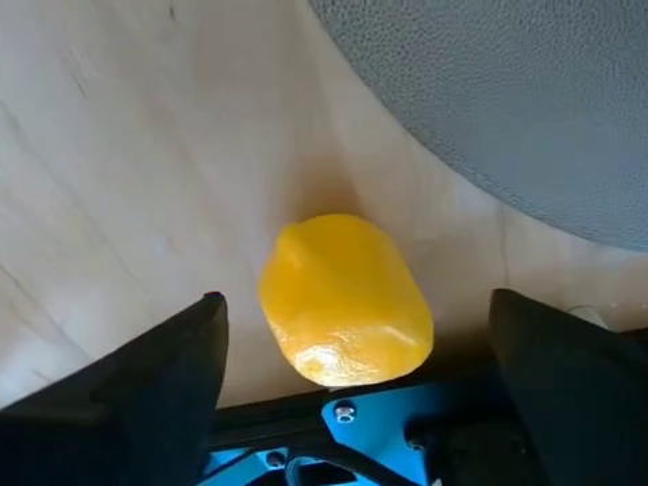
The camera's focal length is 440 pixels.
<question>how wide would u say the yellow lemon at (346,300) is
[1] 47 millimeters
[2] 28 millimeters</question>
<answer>1</answer>
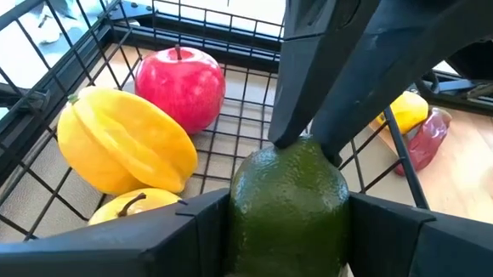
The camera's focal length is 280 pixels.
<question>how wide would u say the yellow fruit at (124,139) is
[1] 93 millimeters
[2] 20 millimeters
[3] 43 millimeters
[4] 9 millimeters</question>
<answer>1</answer>
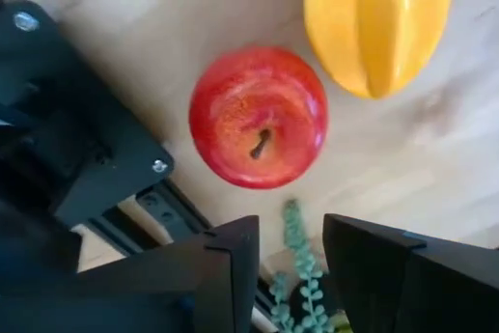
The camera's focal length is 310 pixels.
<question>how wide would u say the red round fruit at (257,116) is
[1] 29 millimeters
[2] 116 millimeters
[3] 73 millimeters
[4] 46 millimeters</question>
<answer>3</answer>
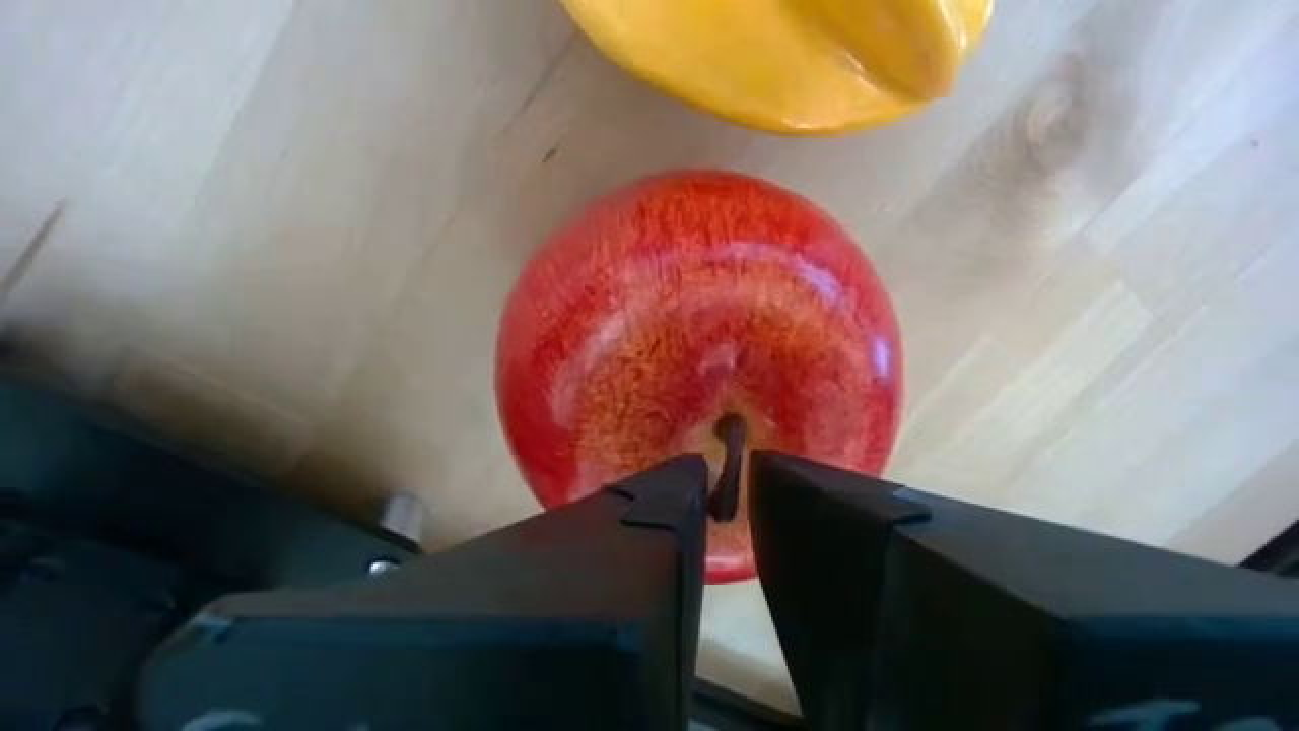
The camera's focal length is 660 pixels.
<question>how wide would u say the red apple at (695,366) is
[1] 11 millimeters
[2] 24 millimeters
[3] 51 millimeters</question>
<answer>3</answer>
